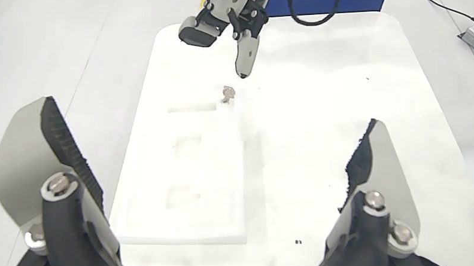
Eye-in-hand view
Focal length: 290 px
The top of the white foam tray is 4.0cm above the table.
